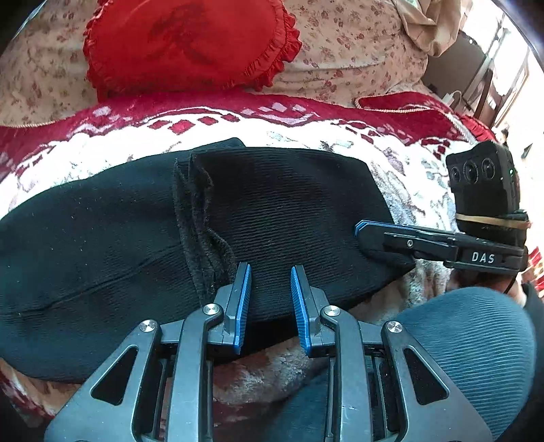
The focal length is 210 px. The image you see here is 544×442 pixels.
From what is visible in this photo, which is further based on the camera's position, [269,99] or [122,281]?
[269,99]

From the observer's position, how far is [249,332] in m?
0.105

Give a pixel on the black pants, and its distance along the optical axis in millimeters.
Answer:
(136,231), 108 millimeters

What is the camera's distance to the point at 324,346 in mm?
66

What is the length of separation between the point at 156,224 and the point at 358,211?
0.148 metres

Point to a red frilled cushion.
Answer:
[190,44]

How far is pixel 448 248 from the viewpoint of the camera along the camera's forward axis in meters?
0.096

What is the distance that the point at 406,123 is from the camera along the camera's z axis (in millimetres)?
408

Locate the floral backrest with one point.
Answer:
[357,51]

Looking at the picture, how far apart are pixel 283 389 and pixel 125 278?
0.123 meters

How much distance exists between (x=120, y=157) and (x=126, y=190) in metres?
0.076

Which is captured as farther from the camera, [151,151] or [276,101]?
[276,101]

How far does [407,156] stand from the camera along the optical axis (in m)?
0.297

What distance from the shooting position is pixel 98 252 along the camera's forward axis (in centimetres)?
9.5

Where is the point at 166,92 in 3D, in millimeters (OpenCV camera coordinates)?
(-170, -212, 265)

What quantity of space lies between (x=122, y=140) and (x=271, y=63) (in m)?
0.324

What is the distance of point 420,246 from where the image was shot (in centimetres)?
11.7

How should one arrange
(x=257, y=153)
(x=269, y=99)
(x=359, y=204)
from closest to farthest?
(x=257, y=153)
(x=359, y=204)
(x=269, y=99)

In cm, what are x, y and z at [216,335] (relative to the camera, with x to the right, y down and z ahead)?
(-2.0, 4.3, 6.8)

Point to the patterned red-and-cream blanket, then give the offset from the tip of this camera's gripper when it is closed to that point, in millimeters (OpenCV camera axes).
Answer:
(306, 129), offset (47, -152, 115)

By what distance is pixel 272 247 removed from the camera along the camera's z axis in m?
0.121
